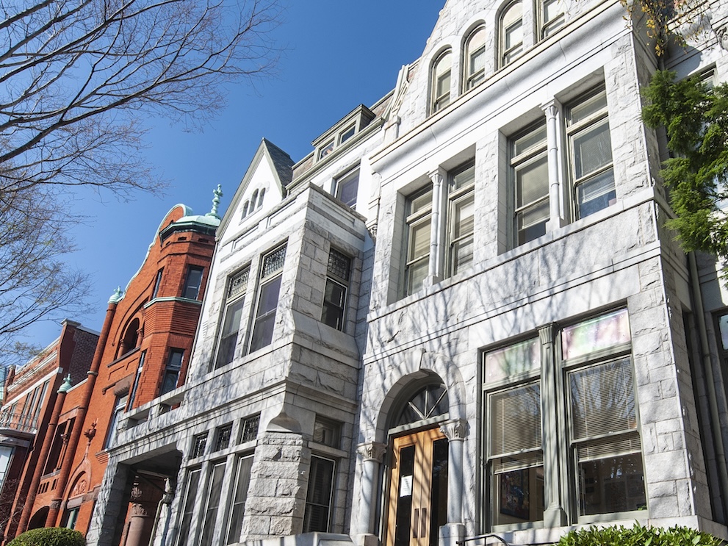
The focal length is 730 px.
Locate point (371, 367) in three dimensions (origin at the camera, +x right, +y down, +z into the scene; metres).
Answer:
(0.14, 1.52, 11.77)

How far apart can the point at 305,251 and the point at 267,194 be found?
8.33 metres

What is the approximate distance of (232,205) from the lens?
70.4 ft

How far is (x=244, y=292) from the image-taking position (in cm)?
1515

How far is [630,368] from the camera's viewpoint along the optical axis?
322 inches

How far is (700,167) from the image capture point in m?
8.06

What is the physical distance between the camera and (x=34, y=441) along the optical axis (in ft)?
102

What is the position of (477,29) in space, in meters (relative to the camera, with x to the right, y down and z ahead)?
(2.30, -4.90, 14.42)

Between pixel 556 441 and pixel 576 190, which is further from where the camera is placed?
pixel 576 190

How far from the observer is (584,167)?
417 inches

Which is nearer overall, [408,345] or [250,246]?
[408,345]

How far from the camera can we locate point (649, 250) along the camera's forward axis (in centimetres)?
833

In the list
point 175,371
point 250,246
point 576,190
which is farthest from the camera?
point 175,371

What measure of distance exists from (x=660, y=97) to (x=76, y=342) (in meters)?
33.8

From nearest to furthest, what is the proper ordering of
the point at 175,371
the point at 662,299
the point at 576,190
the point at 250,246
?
the point at 662,299
the point at 576,190
the point at 250,246
the point at 175,371

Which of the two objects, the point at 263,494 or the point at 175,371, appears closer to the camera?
the point at 263,494

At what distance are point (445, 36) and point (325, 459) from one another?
8.94m

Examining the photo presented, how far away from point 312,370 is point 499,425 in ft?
11.6

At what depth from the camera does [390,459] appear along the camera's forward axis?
429 inches

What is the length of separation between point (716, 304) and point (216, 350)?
9653 millimetres

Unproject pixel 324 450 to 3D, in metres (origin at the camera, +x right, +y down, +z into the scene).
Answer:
(-0.58, 2.71, 11.34)

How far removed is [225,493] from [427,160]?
6604mm

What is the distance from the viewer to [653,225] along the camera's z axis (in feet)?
27.6
